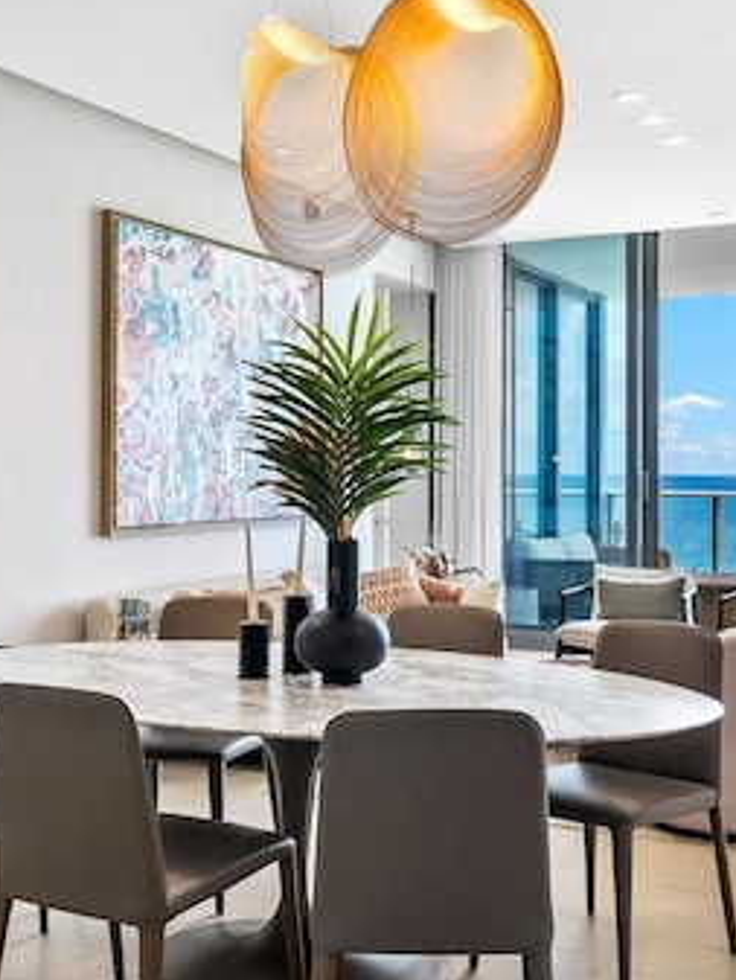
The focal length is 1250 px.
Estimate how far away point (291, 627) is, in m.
3.18
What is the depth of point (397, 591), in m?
6.46
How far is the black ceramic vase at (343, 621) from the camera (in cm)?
297.1
